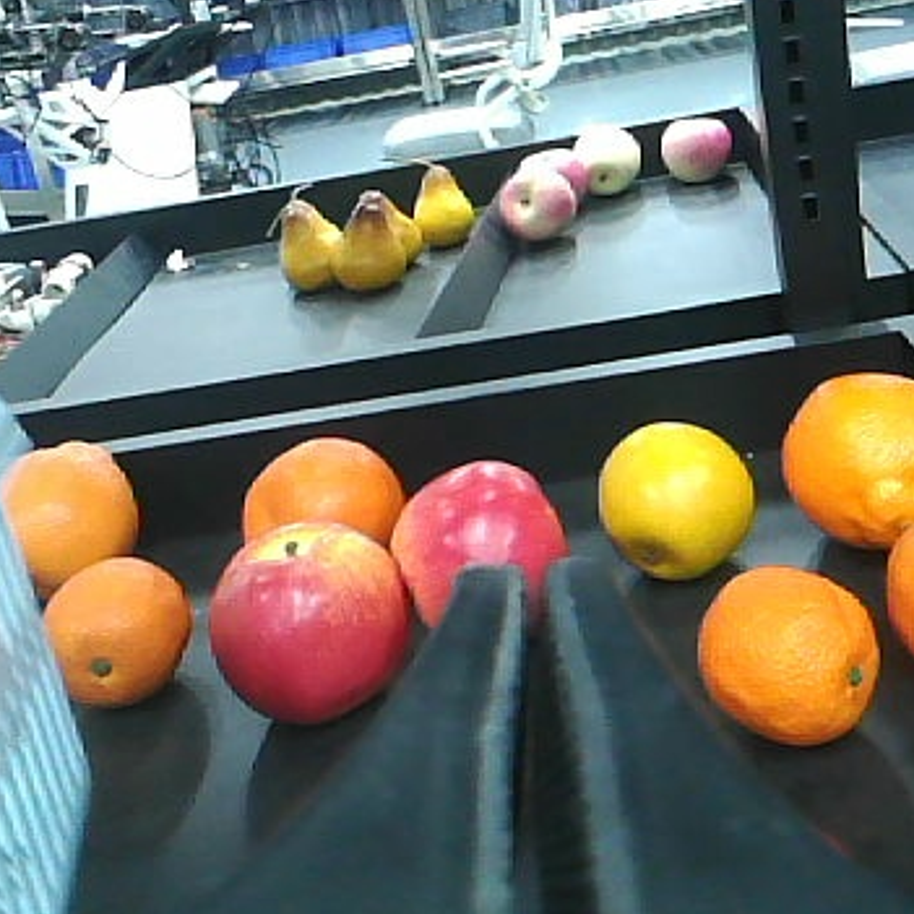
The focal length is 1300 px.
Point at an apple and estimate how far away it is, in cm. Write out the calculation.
Pixel: (311, 618)
Edges: (219, 666), (400, 575)
Size in pixels = √((400 − 219)² + (666 − 575)²) = 203 px
Real size ≈ 9.3 cm
Distance from the camera = focal length × real size / size in pixels = 1300 × 9.3 / 203 = 59.6 cm
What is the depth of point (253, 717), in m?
0.64
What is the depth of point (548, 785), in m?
0.10
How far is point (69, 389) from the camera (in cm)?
122.9
